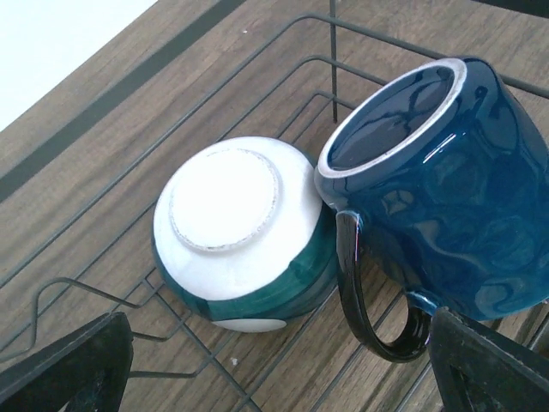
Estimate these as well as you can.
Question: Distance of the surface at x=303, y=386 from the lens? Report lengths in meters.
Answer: Roughly 0.191m.

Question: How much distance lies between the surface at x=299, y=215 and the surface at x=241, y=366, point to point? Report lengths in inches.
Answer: Roughly 4.2in in a straight line.

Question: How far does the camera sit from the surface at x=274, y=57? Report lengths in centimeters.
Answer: It's about 33.1cm away.

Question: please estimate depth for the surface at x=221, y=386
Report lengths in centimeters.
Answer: Approximately 20.0cm.

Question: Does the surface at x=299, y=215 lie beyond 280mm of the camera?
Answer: Nope

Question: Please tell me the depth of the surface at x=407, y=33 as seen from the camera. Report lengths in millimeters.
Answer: The depth is 306mm.

